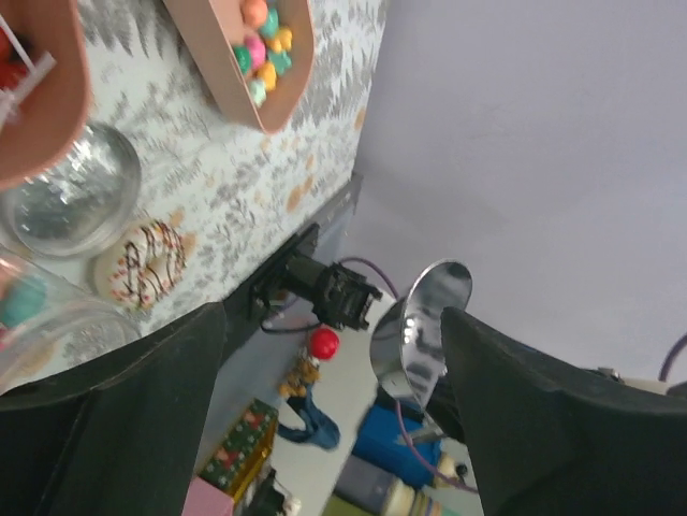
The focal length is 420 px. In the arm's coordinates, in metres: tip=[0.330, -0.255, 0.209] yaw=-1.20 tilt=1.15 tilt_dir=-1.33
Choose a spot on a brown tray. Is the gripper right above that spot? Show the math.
Brown tray: at (210, 26)
Going straight down, the gripper lands at: (30, 187)
Offset right in the picture ≈ 0.138 m
Offset up in the picture ≈ 0.003 m
Picture right, in the arm's axes = (cos(yaw), sin(yaw)) = (cos(-1.20), sin(-1.20)) = (0.362, -0.932)
Picture up, in the arm's axes = (-sin(yaw), cos(yaw)) = (0.932, 0.362)
Move = offset right × picture right + offset up × picture up = 0.138 × (0.362, -0.932) + 0.003 × (0.932, 0.362) = (0.053, -0.128) m
Goal = tip + move = (0.330, -0.255) + (0.053, -0.128) = (0.383, -0.383) m
Distance to move = √(0.053² + (-0.128)²) = 0.139 m
Lined up (within 0.02 m)? 0.139 ≥ 0.02, so no
